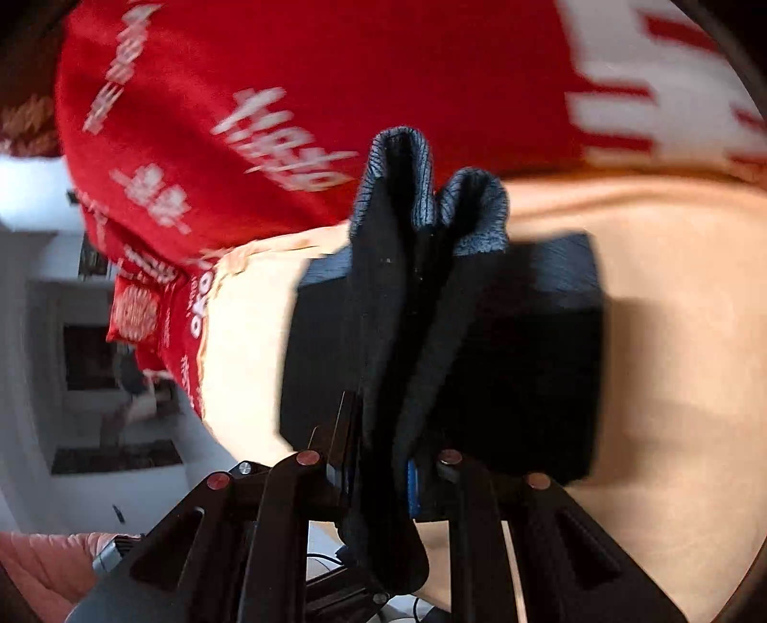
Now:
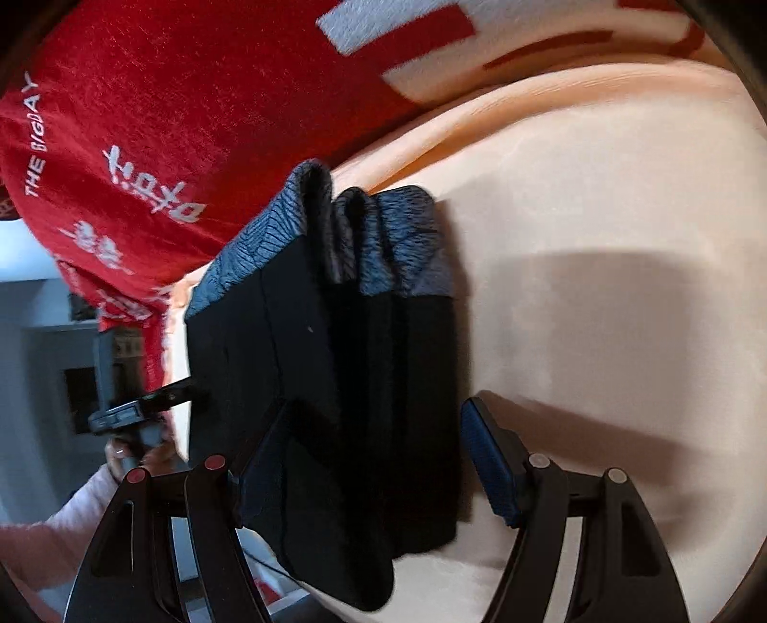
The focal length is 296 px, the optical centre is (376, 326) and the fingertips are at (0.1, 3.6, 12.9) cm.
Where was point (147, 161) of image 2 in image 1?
[316, 117]
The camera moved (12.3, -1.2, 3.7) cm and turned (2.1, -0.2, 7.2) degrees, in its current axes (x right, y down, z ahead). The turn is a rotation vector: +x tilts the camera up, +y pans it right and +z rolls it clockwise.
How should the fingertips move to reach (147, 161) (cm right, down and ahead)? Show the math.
In image 1: (316, 117)
Lens distortion: too large to triangulate
Depth by eye ≈ 16.3 cm
Right of the camera ≈ -19.4 cm
Down from the camera ≈ -14.0 cm
From the fingertips = (right, down, depth) - fingertips = (-19.4, -14.0, 16.3) - (0.1, 3.6, 12.9) = (-19.5, -17.6, 3.4) cm
Between the fingers? no
